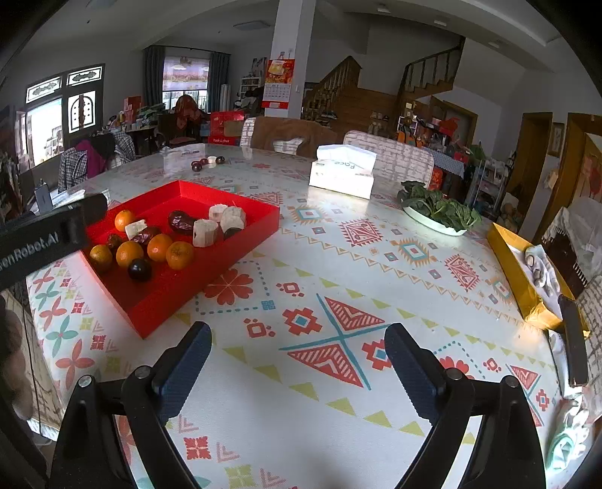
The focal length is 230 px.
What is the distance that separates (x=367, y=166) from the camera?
46.4 centimetres

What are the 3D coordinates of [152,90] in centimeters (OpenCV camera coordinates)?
(-331.6, -389.8, 342.6)

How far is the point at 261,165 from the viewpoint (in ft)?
2.009

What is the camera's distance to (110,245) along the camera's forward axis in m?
0.218

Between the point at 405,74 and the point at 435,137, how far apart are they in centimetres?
182.0

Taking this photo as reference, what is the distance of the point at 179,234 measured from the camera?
11.29 inches

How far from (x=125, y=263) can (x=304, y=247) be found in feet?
0.727

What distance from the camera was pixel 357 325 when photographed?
0.206m

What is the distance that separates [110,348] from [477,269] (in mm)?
509

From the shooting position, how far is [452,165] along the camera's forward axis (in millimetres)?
2130

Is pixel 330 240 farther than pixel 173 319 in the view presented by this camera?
Yes

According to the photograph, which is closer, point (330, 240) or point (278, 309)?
point (278, 309)

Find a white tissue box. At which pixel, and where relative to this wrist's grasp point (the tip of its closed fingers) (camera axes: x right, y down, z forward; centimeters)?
[342, 171], offset (9.5, -22.2, 32.7)

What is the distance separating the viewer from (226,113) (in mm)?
2373

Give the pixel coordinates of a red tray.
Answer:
(260, 230)

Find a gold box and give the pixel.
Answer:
(524, 280)

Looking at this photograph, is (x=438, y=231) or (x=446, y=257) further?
(x=438, y=231)

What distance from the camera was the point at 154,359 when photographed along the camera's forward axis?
0.149m

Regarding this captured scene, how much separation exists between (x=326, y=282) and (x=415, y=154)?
864mm

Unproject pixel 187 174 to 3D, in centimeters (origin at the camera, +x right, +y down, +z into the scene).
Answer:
(-28.1, -21.8, 51.5)
